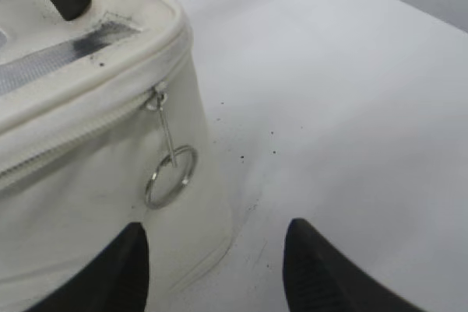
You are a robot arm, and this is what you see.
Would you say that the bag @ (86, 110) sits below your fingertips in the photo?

No.

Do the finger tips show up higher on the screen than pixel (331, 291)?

Yes.

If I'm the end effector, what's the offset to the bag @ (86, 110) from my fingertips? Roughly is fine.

Roughly 38 millimeters to the left, 43 millimeters up and 13 millimeters forward.

